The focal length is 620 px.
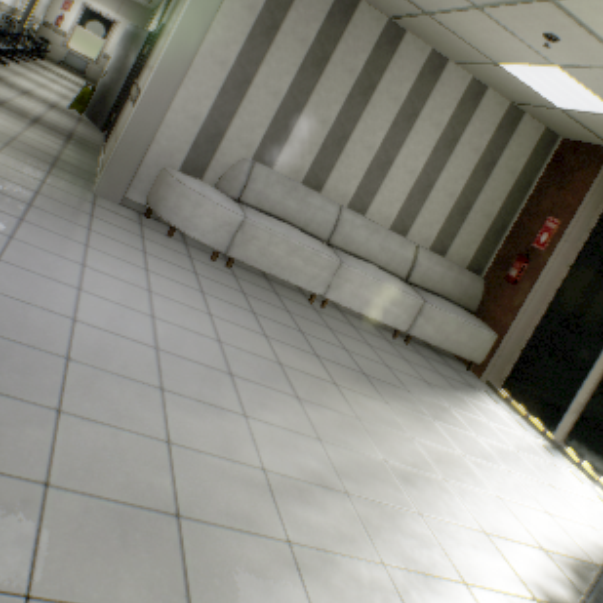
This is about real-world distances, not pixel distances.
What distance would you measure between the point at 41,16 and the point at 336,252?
18.5 metres

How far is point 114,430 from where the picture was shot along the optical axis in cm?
287

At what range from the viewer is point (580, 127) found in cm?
710

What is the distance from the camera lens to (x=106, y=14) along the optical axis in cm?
2183

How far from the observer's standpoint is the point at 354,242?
7.55m

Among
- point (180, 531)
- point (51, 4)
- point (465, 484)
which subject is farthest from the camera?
point (51, 4)

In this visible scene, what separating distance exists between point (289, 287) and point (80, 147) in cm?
404

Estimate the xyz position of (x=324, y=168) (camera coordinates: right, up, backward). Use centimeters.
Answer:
(30, 163, -738)

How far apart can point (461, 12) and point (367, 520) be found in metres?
4.51

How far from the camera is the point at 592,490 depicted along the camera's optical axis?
573 cm

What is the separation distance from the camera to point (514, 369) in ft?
25.3

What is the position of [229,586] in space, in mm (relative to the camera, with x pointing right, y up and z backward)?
(-243, -981, -2339)

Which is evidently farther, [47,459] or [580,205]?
[580,205]

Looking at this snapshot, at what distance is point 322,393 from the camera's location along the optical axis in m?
4.60

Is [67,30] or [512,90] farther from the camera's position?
[67,30]

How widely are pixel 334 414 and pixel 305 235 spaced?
310 cm

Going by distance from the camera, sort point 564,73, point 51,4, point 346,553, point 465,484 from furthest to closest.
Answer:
1. point 51,4
2. point 564,73
3. point 465,484
4. point 346,553

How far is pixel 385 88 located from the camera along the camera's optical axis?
23.6ft

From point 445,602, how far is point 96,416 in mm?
1760

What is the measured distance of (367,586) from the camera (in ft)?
8.98

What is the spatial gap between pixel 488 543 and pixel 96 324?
2590 millimetres

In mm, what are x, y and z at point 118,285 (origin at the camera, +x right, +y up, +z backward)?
(-1287, 138, -4547)

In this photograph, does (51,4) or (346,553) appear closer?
(346,553)
